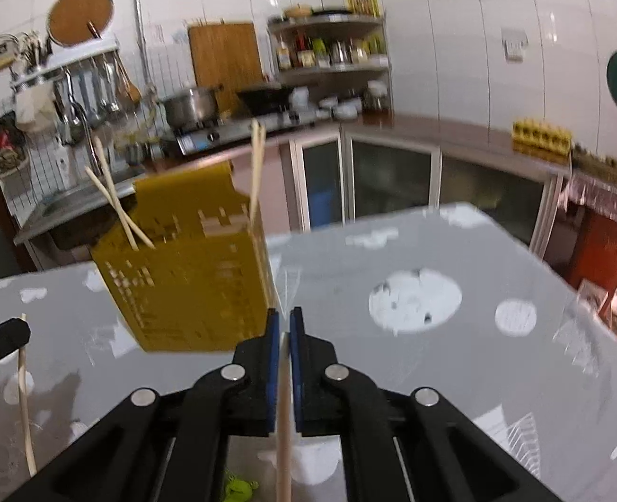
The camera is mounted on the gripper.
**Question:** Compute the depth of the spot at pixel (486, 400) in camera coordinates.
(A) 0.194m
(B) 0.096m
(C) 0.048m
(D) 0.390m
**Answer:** (A) 0.194m

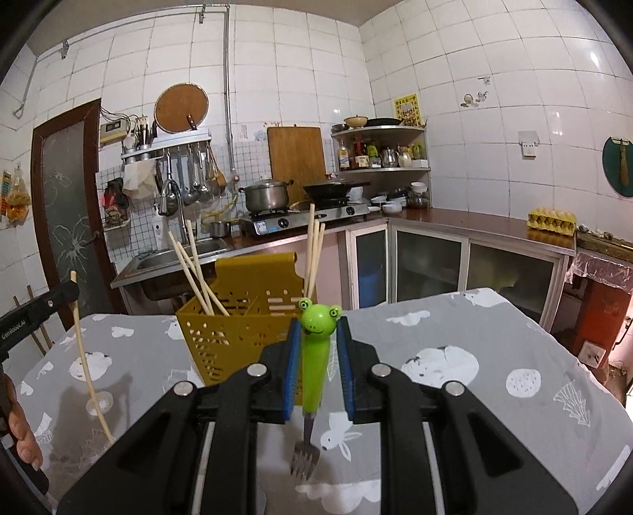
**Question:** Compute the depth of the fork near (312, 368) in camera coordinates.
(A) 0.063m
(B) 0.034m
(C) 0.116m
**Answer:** (C) 0.116m

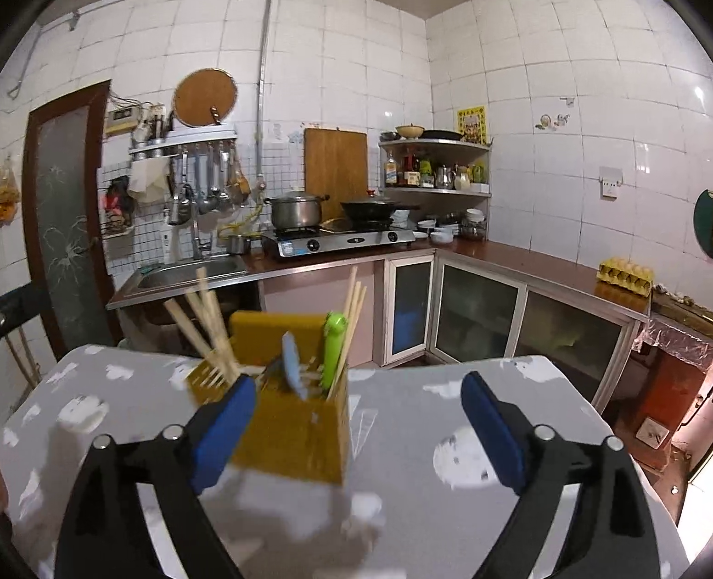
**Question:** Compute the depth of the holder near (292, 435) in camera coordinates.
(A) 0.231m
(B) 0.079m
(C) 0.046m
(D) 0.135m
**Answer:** (A) 0.231m

